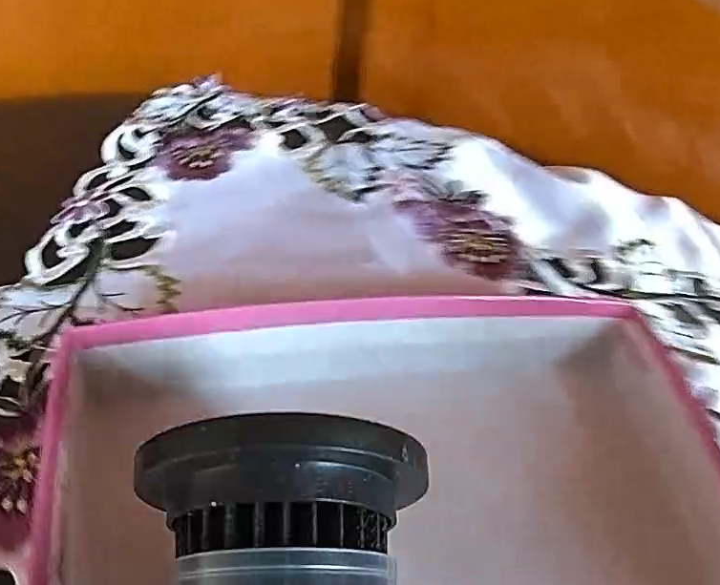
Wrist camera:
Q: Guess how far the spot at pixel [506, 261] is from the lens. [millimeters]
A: 253 mm
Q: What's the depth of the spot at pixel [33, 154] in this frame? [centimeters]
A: 30.2 cm
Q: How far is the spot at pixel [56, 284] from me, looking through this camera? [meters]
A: 0.209 m
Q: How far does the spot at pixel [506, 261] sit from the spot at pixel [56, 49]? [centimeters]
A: 34.8 cm
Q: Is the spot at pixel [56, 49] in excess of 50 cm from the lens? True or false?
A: False
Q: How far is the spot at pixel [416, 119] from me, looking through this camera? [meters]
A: 0.401 m
